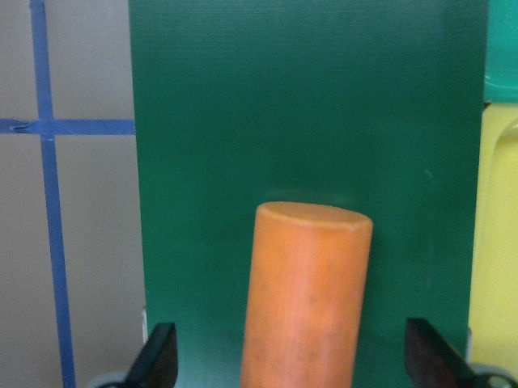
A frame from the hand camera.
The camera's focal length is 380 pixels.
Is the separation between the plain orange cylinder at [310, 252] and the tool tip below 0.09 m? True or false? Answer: true
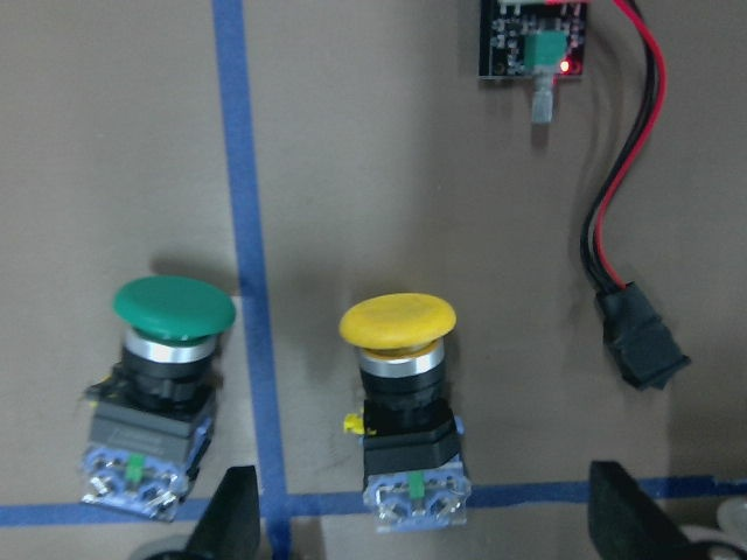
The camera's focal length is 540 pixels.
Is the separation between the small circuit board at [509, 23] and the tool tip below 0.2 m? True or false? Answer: true
